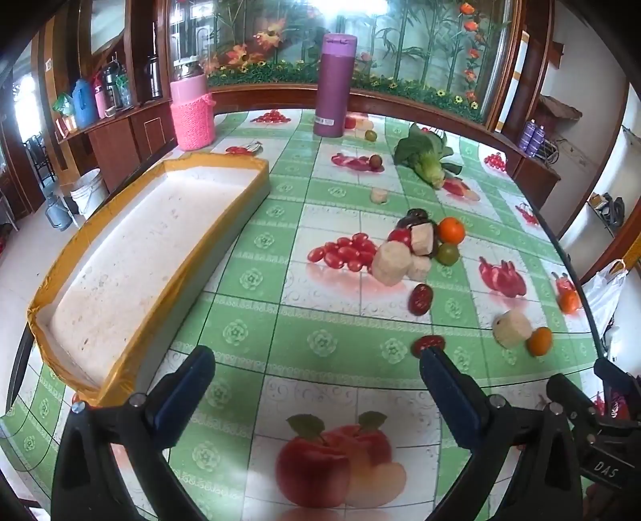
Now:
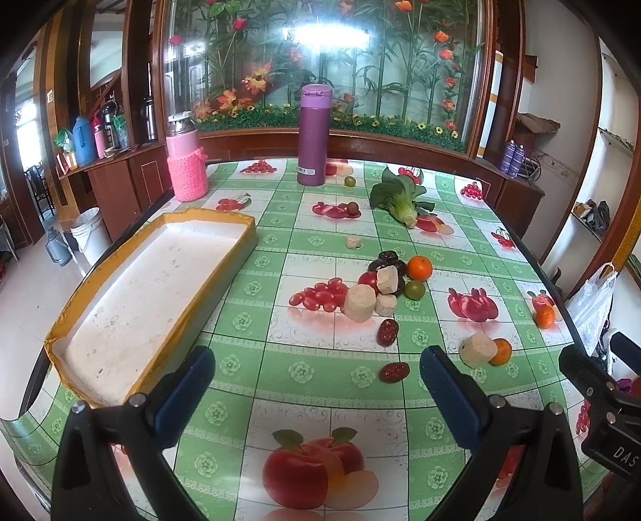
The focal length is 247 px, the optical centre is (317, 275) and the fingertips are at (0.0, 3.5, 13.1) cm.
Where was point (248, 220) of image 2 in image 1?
[261, 164]
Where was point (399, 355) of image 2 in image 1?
[432, 327]
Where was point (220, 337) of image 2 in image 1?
[224, 298]
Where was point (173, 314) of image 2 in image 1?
[169, 270]
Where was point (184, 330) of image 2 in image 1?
[181, 289]
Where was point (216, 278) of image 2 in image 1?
[221, 228]
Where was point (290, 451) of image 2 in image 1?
[309, 442]
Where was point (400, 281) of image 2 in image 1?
[434, 242]
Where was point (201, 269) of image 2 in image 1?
[204, 219]
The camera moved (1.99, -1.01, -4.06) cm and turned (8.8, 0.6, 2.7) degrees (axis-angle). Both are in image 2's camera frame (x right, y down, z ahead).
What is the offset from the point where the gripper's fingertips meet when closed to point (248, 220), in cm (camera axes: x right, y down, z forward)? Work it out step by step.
Same point in image 1: (261, 164)
Lens distortion: too large to triangulate
Depth by eye ≈ 31.8 cm
Right of the camera ≈ -9.2 cm
Down from the camera ≈ -7.5 cm
Offset = (right, down, depth) - fingertips = (-9.2, -7.5, 31.8) - (0.0, 3.5, 13.1) = (-9.2, -11.0, 18.7) cm
Between the fingers? no
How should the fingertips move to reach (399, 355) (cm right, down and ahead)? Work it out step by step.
Same point in image 1: (432, 327)
Lens distortion: too large to triangulate
Depth by eye ≈ 23.2 cm
Right of the camera ≈ 8.4 cm
Down from the camera ≈ 8.1 cm
Offset = (right, down, depth) - fingertips = (8.4, 8.1, 23.2) - (0.0, 3.5, 13.1) = (8.4, 4.6, 10.1) cm
Between the fingers? no
